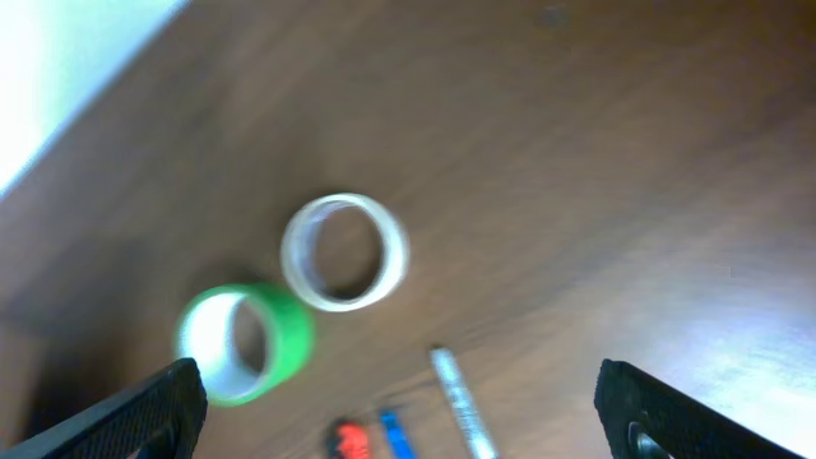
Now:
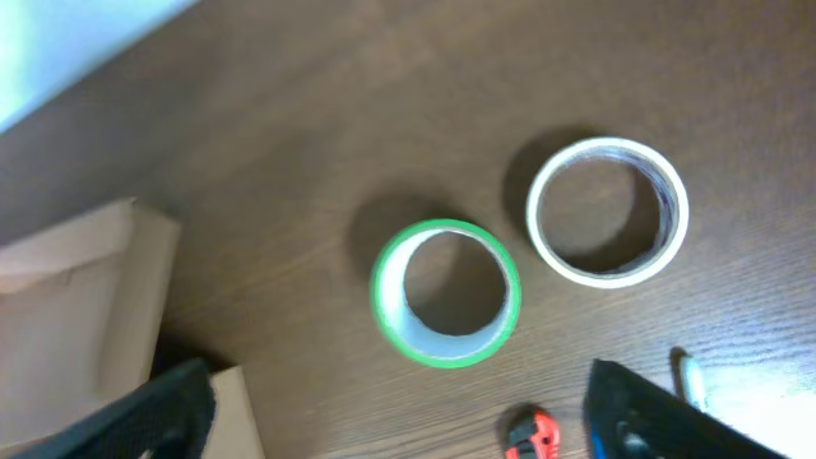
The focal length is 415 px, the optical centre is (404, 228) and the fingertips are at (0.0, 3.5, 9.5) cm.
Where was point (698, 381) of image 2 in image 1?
[450, 366]
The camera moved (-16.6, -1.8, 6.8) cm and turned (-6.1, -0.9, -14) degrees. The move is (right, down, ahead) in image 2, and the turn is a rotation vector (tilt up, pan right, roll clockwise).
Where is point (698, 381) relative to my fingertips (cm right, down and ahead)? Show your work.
In image 1: (450, 366)
Lens distortion: small
Without the rotation = (450, 366) rotated by (6.1, 0.9, 14) degrees = (427, 326)
Parallax in x = 427 - 698 = -271 px
Pixels from centre = 427 - 404 = 23 px
Depth = (focal length * move right - pixels from centre * move ahead) / parallax = (415 * (-16.6) - 23 * 6.8) / (-271) = (-6889 - 156.4) / (-271) = -7045.4 / (-271) = 26.0 cm
Right of the camera: about 18.6 cm
Down from the camera: about 9.8 cm
Offset = (right, down, depth) - fingertips = (18.6, 9.8, 26.0) - (0.0, 3.5, 9.5) = (18.6, 6.3, 16.5) cm
Between the fingers? no
